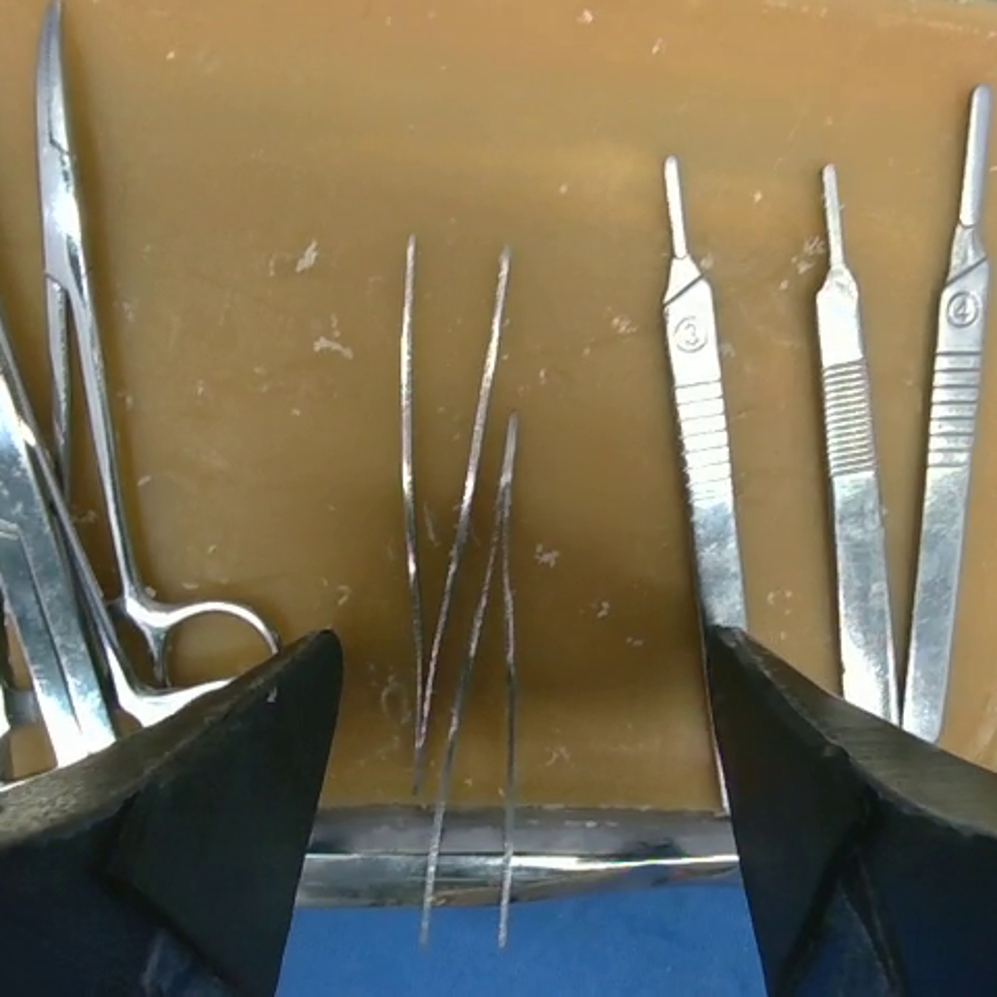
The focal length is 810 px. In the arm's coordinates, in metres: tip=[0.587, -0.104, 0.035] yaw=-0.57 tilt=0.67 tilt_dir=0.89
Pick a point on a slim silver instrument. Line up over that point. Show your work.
Slim silver instrument: at (960, 327)
Where the gripper would land: (524, 629)
Offset right in the image: about 0.080 m
Offset up in the image: about 0.057 m
Image right, in the arm's axes = (cos(yaw), sin(yaw)) = (cos(-0.57), sin(-0.57)) = (0.842, -0.540)
Image up, in the arm's axes = (-sin(yaw), cos(yaw)) = (0.540, 0.842)
Move = offset right * image right + offset up * image up = 0.080 * (0.842, -0.540) + 0.057 * (0.540, 0.842) = (0.098, 0.005) m
Target = tip + move = (0.587, -0.104) + (0.098, 0.005) = (0.685, -0.099) m
Length of the move = sqrt(0.098^2 + 0.005^2) = 0.098 m
Lined up before the move (within 0.02 m)? 0.098 >= 0.02, so no
